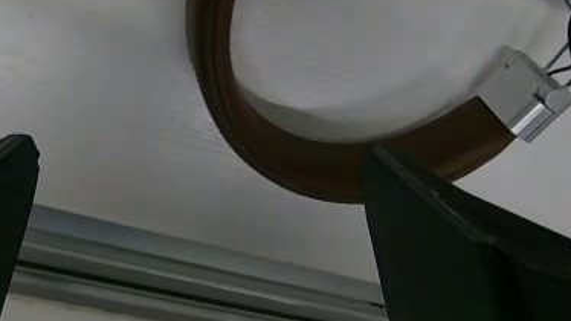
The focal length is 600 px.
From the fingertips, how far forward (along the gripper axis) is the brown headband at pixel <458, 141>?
2.3 in.
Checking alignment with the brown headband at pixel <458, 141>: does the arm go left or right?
Right.
